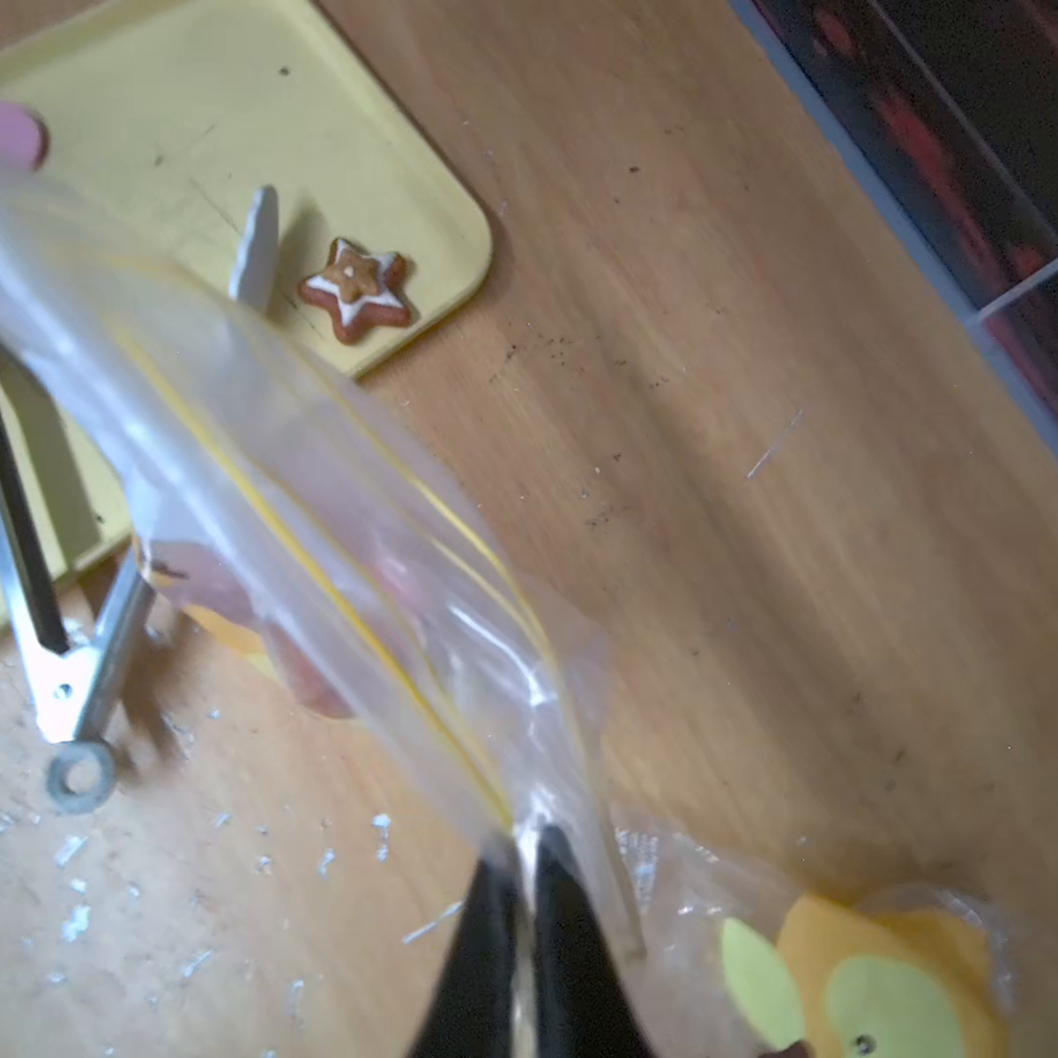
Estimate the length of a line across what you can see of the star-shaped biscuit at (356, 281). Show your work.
True span ≈ 4.6 cm
Endpoints: (330, 250), (395, 326)
Apparent span = √((395 - 330)² + (326 - 250)²) = 100 px
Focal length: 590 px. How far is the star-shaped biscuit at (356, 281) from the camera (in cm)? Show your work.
Depth = focal length · true span / apparent span = 590 · 4.6 / 100 = 27.1 cm
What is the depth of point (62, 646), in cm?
21.9
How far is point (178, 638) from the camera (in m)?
0.25
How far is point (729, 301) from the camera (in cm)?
32.0
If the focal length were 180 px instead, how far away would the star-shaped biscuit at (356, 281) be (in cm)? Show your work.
Depth = focal length · true span / apparent span = 180 · 4.6 / 100 = 8.3 cm
